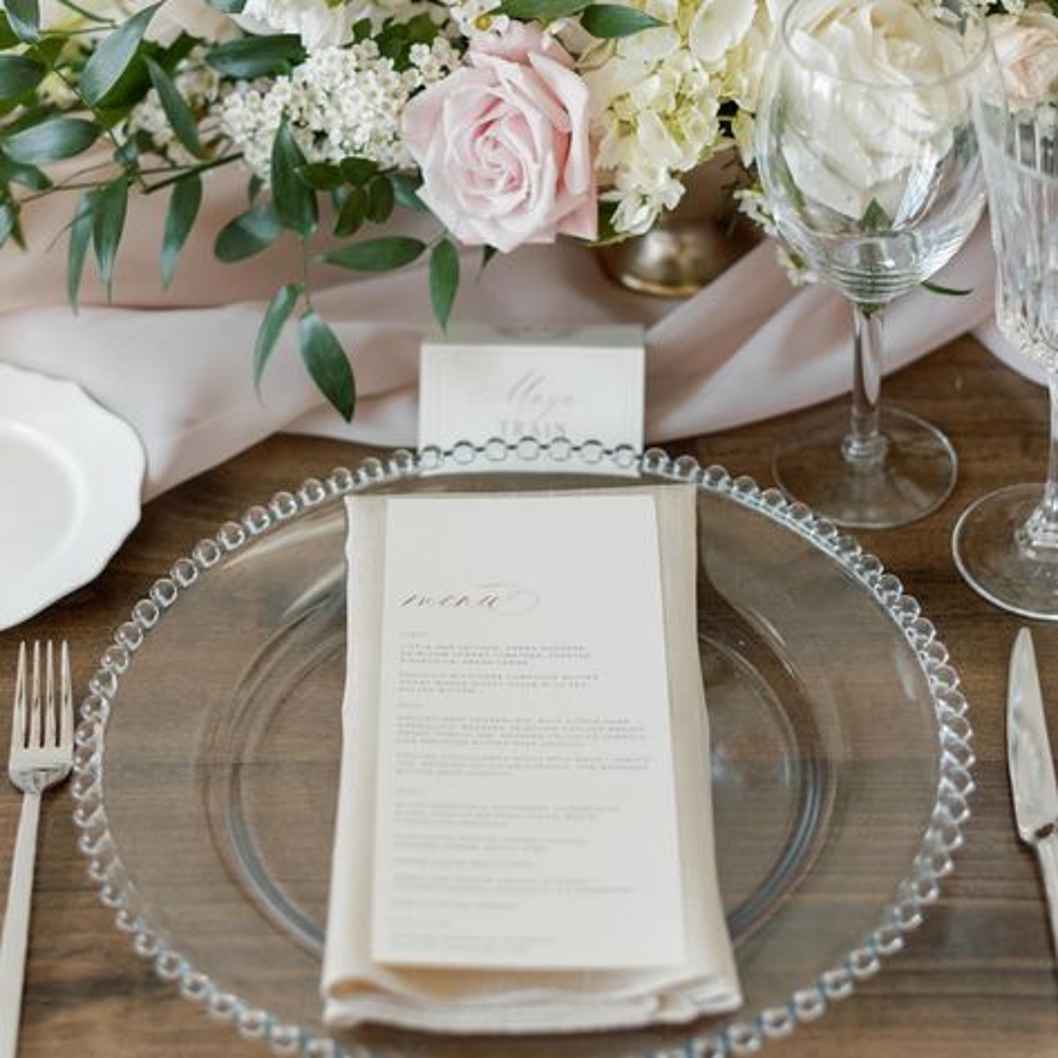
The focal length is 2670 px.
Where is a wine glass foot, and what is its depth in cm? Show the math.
Position in the image: (860, 482)
Opposite edges: (772, 466), (953, 475)
Apparent span = sqrt((953 - 772)^2 + (475 - 466)^2) = 181 px
Real span ≈ 7.9 cm
Depth = focal length * real span / apparent span = 2670 * 7.9 / 181 = 116.5 cm
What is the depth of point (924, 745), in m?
0.996
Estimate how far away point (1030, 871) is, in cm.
99.4
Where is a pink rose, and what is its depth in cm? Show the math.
Position in the image: (506, 144)
Opposite edges: (497, 39), (515, 244)
Apparent span = sqrt((515 - 497)^2 + (244 - 39)^2) = 206 px
Real span ≈ 8.2 cm
Depth = focal length * real span / apparent span = 2670 * 8.2 / 206 = 106.3 cm
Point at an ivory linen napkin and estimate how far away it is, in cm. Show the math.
Position in the image: (524, 987)
Opposite edges: (511, 1032), (596, 490)
Apparent span = sqrt((596 - 511)^2 + (1032 - 490)^2) = 549 px
Real span ≈ 18.8 cm
Depth = focal length * real span / apparent span = 2670 * 18.8 / 549 = 91.4 cm
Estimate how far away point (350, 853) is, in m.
0.958
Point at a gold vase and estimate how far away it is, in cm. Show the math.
Position in the image: (685, 240)
Opposite edges: (627, 287), (732, 200)
Apparent span = sqrt((732 - 627)^2 + (287 - 200)^2) = 136 px
Real span ≈ 6.4 cm
Depth = focal length * real span / apparent span = 2670 * 6.4 / 136 = 125.6 cm
